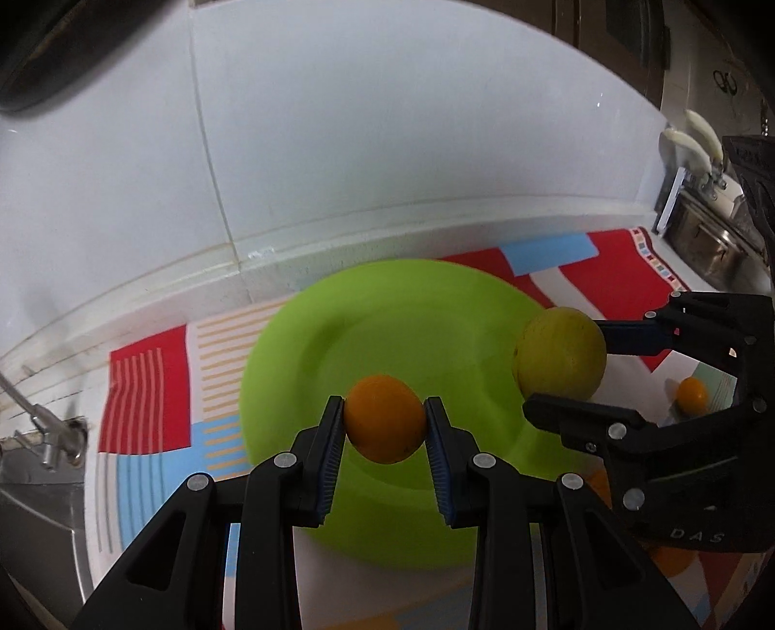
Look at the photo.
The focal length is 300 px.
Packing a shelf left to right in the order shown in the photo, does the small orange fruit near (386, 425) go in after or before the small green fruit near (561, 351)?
Before
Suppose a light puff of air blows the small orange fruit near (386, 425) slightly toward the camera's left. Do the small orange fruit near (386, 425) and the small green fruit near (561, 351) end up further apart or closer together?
Further apart
